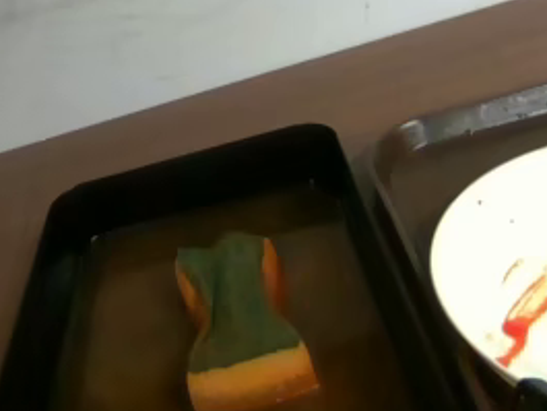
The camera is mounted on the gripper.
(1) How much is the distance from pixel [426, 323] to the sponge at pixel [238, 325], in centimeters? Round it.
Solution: 9
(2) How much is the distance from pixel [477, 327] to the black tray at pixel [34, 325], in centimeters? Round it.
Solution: 22
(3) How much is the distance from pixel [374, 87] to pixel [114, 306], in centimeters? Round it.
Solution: 28
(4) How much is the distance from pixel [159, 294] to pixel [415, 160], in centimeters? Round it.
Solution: 18
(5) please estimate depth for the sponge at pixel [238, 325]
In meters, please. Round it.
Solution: 0.31
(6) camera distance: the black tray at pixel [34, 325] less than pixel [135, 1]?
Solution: Yes.
